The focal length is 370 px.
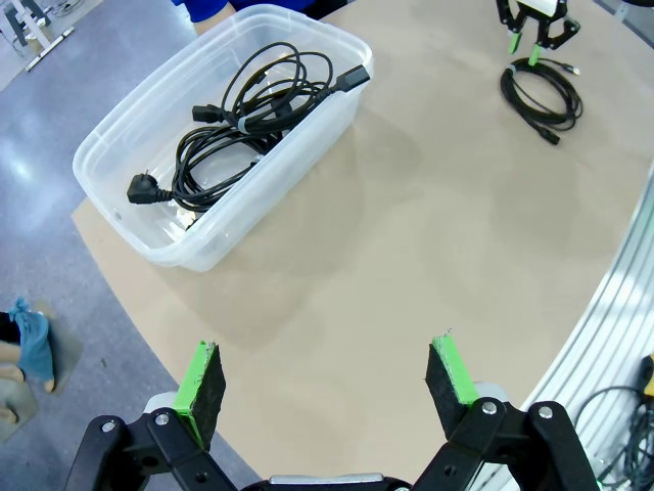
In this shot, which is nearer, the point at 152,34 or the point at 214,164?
the point at 214,164

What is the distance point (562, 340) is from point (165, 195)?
1.641ft

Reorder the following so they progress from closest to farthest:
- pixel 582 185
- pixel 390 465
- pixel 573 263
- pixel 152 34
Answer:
pixel 390 465 → pixel 573 263 → pixel 582 185 → pixel 152 34

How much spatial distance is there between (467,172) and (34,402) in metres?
1.857

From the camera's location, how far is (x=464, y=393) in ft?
0.328

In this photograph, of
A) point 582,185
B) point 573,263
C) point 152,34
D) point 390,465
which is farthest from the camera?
point 152,34

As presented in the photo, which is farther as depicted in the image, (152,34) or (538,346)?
(152,34)

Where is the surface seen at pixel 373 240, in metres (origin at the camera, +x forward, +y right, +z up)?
(0.419, 0.054, 0.012)

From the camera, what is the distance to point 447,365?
0.114 meters

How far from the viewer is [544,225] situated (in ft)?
1.370

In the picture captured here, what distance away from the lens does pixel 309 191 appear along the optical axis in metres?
0.443

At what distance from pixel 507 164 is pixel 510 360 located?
254mm

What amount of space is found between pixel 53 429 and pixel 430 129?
1.771 m

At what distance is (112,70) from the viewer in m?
1.798

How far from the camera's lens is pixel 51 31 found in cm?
209.5

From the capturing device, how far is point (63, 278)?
54.50 inches

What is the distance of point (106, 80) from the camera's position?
1769mm

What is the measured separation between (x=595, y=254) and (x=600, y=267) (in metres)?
0.019

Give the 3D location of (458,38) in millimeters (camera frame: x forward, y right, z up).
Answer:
(532, 225, 363)

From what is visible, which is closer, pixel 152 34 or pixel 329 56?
pixel 329 56

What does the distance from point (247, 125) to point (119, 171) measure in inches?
6.82

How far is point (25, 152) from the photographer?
1652mm

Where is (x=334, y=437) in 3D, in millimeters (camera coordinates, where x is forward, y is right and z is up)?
(352, 9, -192)
